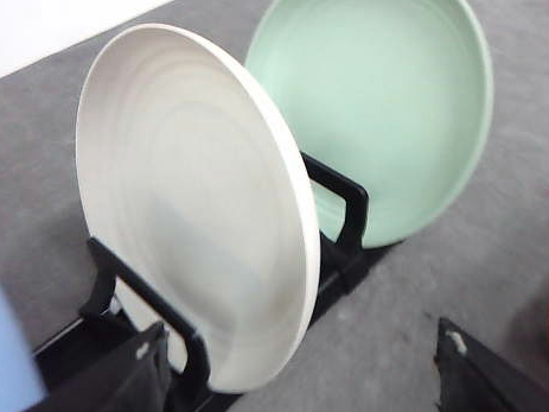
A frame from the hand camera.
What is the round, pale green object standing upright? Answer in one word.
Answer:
Plate
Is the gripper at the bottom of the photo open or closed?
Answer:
Open
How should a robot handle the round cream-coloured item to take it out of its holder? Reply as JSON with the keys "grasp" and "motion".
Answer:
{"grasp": "pinch the rim gently, with one finger on each face", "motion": "lift straight up until clear of the black holder"}
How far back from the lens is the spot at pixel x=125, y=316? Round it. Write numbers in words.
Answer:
Thirty-seven centimetres
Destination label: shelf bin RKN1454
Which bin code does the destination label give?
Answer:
RKN1454
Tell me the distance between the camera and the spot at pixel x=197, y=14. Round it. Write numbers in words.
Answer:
Seventy centimetres
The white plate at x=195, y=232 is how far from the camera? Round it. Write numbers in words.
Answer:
Thirty-four centimetres
